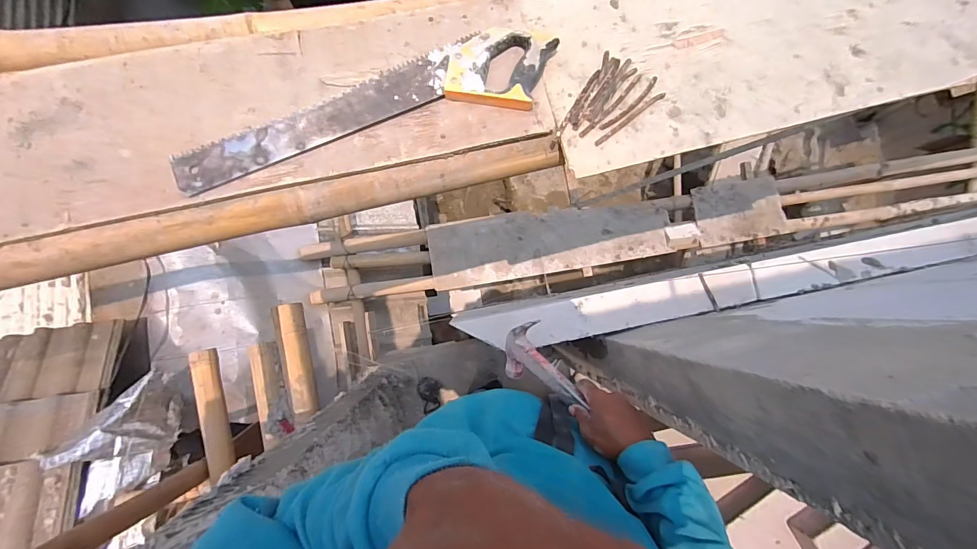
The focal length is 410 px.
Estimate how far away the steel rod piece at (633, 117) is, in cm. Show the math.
Edge pixels: (594, 144), (663, 93)
Physical size ≈ 12.3 cm
Size in the image = √((663 − 594)² + (144 − 93)²) = 86 px
Distance from the camera = focal length × physical size ÷ size in the image = 410 × 12.3 ÷ 86 = 58.6 cm
